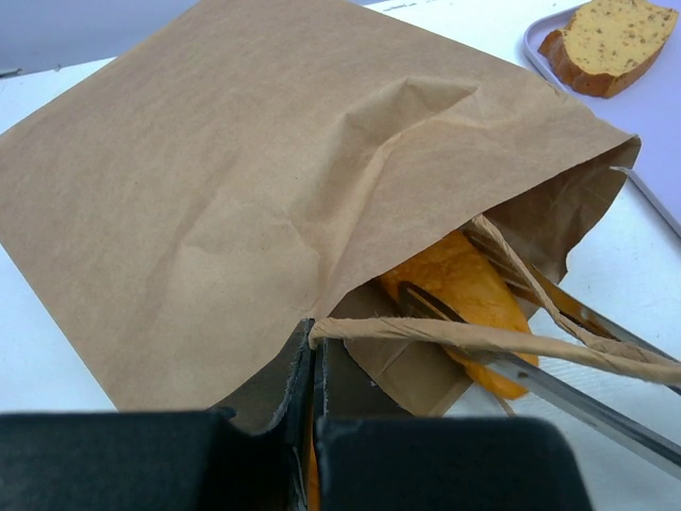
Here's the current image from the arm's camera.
[request] What's the depth to the spot at (256, 220)?
[reply] 19 cm
[request] What's the depth to the spot at (376, 302)?
[reply] 29 cm
[request] What's the depth to the spot at (126, 377)?
[reply] 18 cm
[request] What's the depth to the spot at (311, 227)?
[reply] 19 cm
[request] What's the depth to the spot at (173, 62)?
[reply] 27 cm
